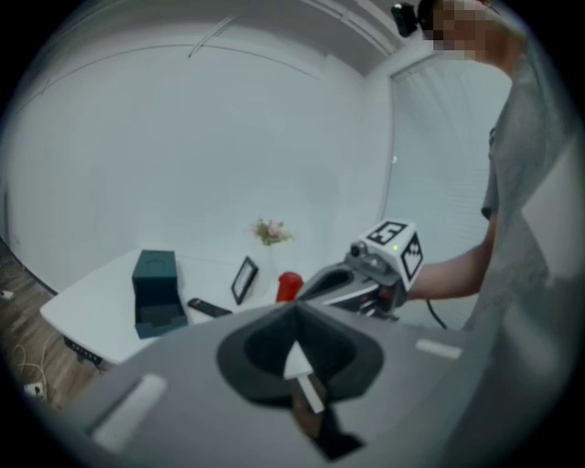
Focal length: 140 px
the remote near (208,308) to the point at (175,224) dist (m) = 0.500
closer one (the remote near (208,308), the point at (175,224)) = remote near (208,308)
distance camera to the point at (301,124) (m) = 0.608
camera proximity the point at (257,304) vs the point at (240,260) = point at (257,304)
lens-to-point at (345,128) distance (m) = 0.659
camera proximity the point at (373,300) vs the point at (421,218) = point at (373,300)
